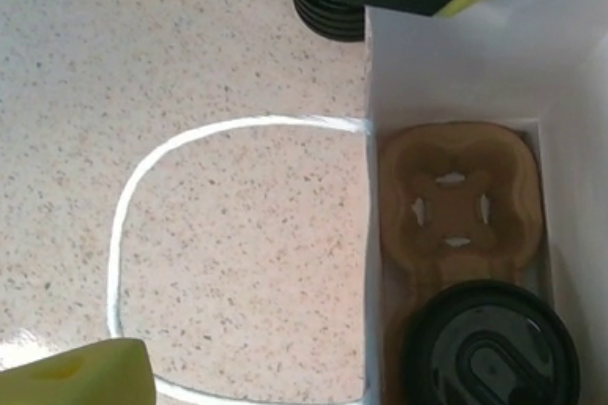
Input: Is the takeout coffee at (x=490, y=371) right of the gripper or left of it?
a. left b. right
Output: b
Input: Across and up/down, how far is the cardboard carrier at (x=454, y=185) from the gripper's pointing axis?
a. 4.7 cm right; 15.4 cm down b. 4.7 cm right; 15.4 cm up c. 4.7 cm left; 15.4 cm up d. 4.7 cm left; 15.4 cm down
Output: a
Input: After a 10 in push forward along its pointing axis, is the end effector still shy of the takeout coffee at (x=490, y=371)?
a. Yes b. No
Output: b
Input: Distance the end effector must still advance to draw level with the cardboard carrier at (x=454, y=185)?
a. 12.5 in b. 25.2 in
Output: a
